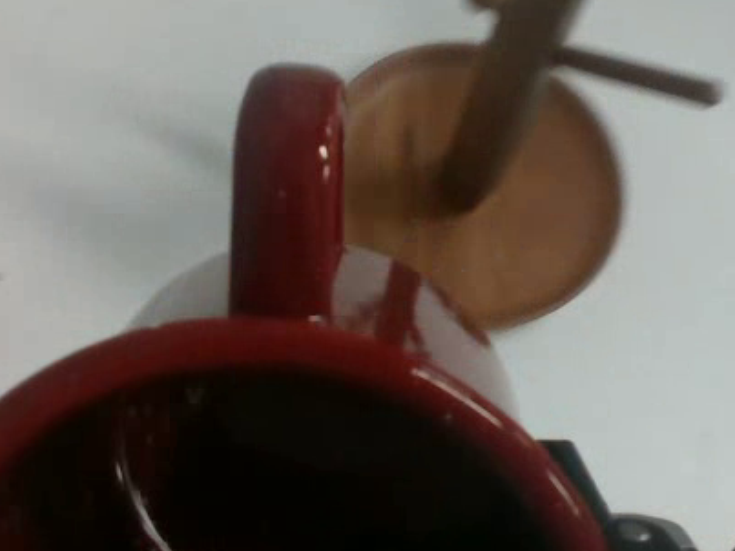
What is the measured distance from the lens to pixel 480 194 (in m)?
0.506

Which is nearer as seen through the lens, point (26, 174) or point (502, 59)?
point (502, 59)

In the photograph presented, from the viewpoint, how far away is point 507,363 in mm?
503

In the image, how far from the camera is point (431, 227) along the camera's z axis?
0.514m

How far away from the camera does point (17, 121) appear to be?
1.684 feet

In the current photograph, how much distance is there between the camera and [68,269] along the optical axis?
489mm

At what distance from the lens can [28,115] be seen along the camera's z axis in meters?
0.515

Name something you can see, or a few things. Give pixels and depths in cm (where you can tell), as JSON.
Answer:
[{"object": "red mug", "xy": [239, 504]}, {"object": "wooden mug tree", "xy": [513, 137], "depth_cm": 46.0}]

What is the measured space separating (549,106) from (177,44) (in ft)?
0.606

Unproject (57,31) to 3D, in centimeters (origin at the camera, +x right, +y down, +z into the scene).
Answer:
(-14.9, -11.7, 53.4)

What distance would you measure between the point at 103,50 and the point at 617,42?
10.21 inches

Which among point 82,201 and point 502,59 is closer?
point 502,59

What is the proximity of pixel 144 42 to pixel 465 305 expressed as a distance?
0.203 meters

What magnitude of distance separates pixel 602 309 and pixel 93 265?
235 mm

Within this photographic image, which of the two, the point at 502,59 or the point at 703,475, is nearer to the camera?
the point at 502,59

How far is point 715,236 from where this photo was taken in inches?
21.24

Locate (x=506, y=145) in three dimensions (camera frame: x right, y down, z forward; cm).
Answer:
(5.8, -5.4, 46.2)

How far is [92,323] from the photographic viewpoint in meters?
0.481
